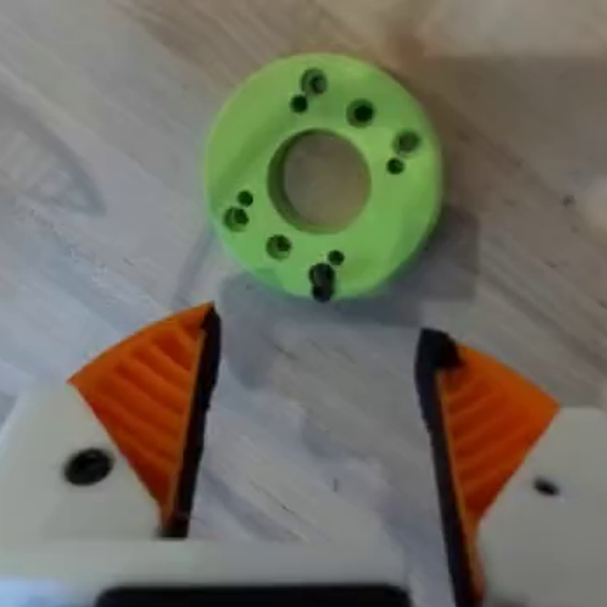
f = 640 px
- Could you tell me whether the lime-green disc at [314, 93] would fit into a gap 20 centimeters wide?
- yes
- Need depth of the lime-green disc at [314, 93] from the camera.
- approx. 22.5 centimeters
